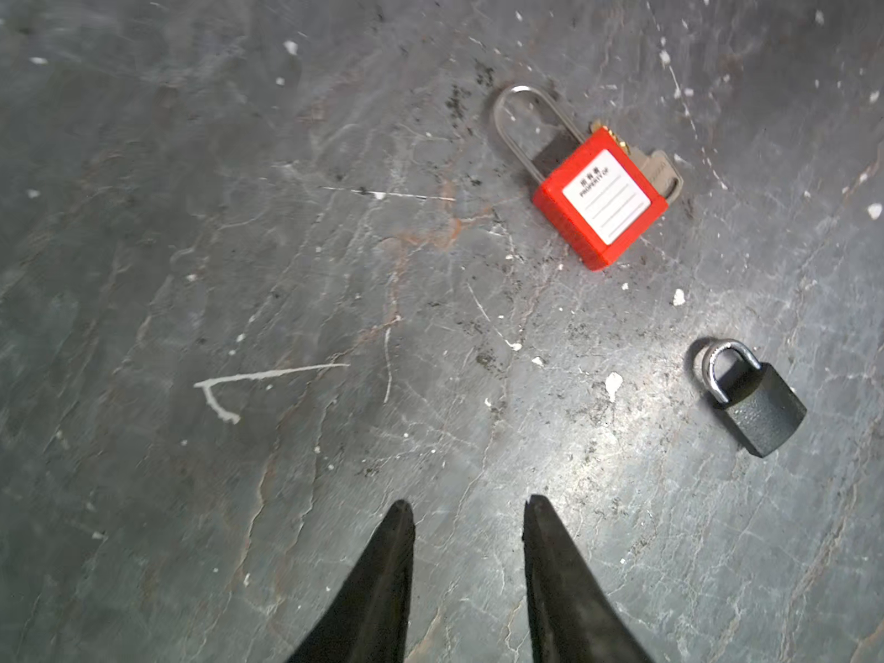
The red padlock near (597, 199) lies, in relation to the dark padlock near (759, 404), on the left side of it in the image.
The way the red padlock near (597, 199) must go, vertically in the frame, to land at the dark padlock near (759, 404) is down.
